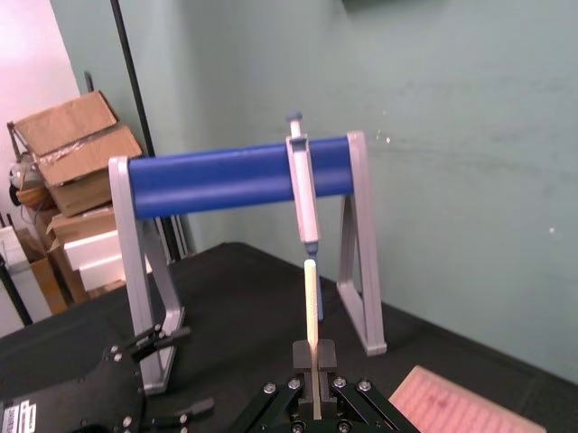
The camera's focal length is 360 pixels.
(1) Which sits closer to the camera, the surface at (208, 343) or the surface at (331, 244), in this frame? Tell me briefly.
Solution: Closer: the surface at (208, 343)
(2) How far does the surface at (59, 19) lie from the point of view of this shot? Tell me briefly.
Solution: The camera is 2.025 m from the surface at (59, 19).
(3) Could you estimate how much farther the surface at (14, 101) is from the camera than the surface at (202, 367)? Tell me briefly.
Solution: Looks like 1.571 m.
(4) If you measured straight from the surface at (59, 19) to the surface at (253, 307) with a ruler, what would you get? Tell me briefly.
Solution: I get 2.325 m.
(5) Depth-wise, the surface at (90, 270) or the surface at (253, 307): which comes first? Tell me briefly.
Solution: It looks like the surface at (253, 307) is nearer.
